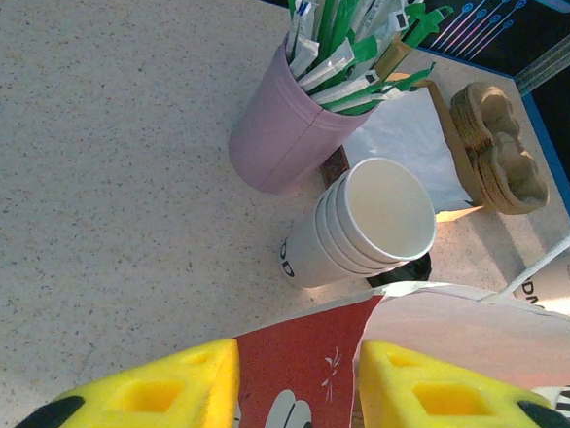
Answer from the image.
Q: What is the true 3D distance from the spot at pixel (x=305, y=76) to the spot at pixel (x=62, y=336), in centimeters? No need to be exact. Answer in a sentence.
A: Measured in 3D, the distance from the spot at pixel (x=305, y=76) to the spot at pixel (x=62, y=336) is 29 cm.
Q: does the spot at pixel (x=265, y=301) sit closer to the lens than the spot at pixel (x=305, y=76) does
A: no
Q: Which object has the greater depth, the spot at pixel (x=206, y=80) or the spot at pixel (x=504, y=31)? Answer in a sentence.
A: Measured from the camera, the farther of the spot at pixel (x=206, y=80) and the spot at pixel (x=504, y=31) is the spot at pixel (x=504, y=31).
